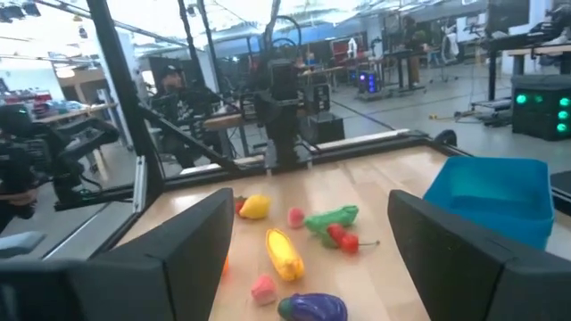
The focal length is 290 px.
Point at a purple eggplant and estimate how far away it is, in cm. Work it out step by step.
Position in the image: (314, 307)
Endpoints: (278, 307), (345, 307)
Span in the image = 345 - 278 = 67 px
True span ≈ 7.2 cm
Depth = focal length · true span / span in the image = 290 · 7.2 / 67 = 31.2 cm
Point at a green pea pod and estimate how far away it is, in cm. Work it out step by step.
Position in the image: (342, 217)
Endpoints: (307, 227), (356, 213)
Span in the image = √((356 - 307)² + (227 - 213)²) = 51 px
True span ≈ 8.3 cm
Depth = focal length · true span / span in the image = 290 · 8.3 / 51 = 47.2 cm
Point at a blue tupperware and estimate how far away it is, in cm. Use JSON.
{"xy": [492, 191], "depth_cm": 46.3}
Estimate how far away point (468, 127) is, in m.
3.689
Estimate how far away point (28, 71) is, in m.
3.985
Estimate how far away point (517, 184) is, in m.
0.440
